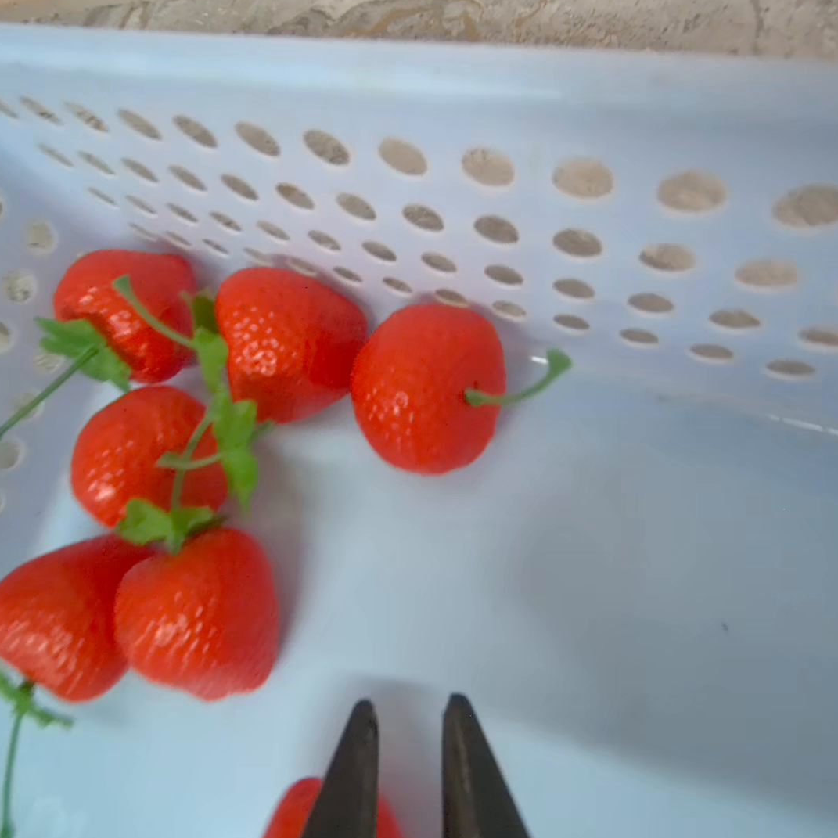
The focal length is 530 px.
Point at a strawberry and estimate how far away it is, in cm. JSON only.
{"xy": [292, 327], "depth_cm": 13.1}
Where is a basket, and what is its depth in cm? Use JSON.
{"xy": [793, 584], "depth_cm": 11.8}
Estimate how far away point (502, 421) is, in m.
0.14
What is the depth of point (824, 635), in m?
0.11
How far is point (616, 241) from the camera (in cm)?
9.1
